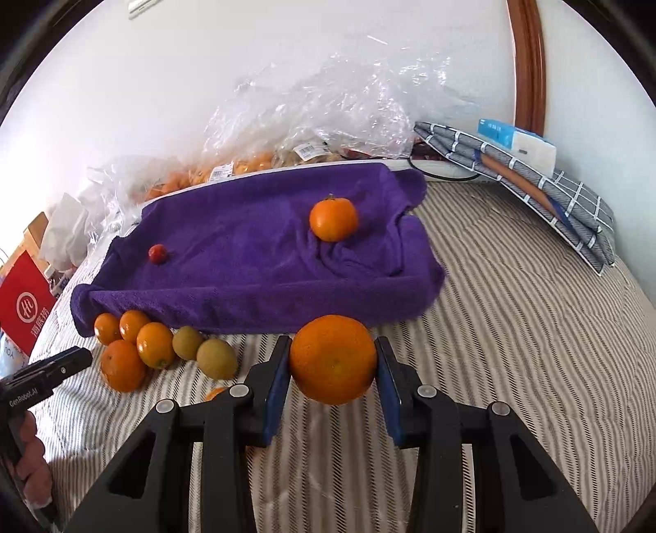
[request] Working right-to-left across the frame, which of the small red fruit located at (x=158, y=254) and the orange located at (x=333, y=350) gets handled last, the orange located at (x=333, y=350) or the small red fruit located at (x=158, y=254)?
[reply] The small red fruit.
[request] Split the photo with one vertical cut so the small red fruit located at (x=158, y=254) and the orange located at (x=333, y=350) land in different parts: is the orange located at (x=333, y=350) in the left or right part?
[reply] Right.
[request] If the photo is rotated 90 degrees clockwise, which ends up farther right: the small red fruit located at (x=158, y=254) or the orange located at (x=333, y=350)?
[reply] The small red fruit.
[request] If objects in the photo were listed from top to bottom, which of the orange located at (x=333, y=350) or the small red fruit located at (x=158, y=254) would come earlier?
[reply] The small red fruit.
